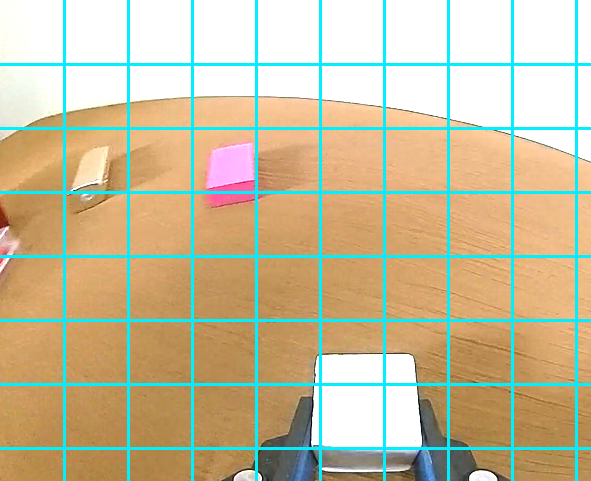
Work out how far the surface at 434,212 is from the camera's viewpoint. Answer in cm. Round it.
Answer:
22 centimetres
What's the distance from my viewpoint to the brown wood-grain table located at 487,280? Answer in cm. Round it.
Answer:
17 centimetres
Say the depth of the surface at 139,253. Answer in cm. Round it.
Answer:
21 centimetres
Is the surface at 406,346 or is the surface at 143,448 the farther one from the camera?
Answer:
the surface at 406,346
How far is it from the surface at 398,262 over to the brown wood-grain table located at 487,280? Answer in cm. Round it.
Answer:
5 centimetres
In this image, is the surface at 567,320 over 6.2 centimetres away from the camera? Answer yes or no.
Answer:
yes
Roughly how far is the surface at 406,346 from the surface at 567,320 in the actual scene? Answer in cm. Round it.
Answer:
9 centimetres
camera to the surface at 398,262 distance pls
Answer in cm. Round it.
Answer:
18 centimetres
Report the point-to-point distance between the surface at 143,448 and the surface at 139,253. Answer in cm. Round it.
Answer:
12 centimetres
